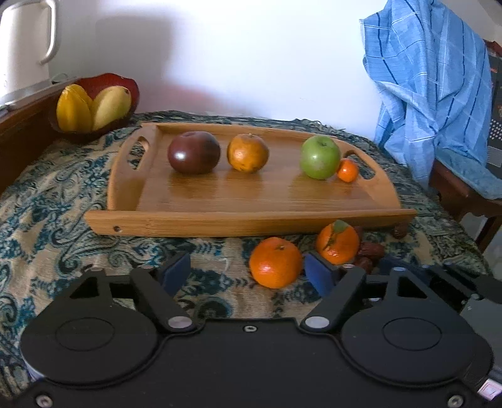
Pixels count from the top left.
the wooden tray camera range ... 233 mm
the dark purple fruit at (192,152) grip opening ... 64 mm
the tangerine at (276,261) width (real) ... 40 mm
measured depth of the tangerine at (276,261) ... 169 mm
sensor-to-dark purple fruit at (192,152) distance ... 260 mm
